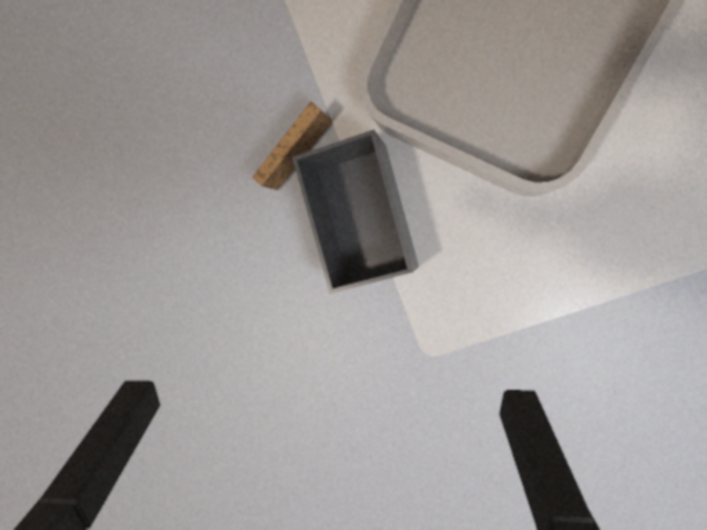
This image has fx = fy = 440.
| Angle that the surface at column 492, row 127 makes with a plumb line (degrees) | 90° |
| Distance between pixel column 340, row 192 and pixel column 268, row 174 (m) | 0.055 metres |
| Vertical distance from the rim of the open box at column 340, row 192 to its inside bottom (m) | 0.048 metres |
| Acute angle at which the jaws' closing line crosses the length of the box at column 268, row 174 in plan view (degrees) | 49° |
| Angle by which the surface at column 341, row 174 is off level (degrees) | 0° |
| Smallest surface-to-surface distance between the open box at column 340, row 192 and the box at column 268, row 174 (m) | 0.013 metres |
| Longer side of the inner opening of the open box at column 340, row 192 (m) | 0.089 metres |
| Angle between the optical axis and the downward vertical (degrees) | 13° |
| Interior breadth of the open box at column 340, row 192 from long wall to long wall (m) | 0.052 metres |
